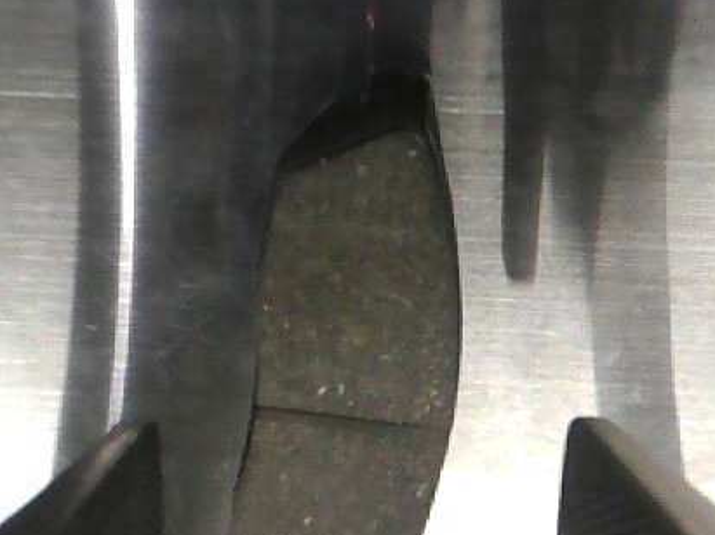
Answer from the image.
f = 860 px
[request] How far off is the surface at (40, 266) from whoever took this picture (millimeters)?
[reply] 159 millimeters
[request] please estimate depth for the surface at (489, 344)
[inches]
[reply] 6.3 inches
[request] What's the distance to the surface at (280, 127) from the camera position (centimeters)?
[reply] 15.1 centimeters
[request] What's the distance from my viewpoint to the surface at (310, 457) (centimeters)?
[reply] 14.9 centimeters
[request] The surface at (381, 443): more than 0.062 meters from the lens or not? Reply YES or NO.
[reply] YES
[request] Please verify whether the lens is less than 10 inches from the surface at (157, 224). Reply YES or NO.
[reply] YES
